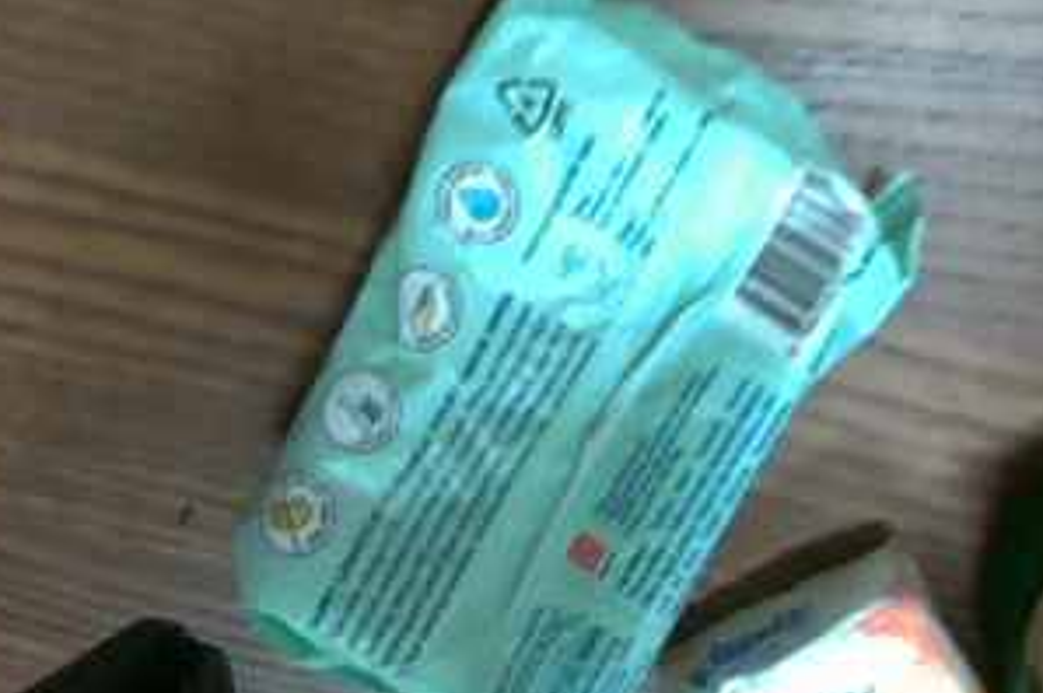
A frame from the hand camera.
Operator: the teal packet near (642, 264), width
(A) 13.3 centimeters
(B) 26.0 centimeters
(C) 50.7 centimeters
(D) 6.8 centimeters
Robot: (D)
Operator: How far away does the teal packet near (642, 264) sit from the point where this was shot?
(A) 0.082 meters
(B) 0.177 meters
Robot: (B)
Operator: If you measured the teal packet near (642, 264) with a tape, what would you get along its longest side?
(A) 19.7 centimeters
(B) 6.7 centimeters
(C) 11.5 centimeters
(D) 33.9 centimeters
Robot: (C)
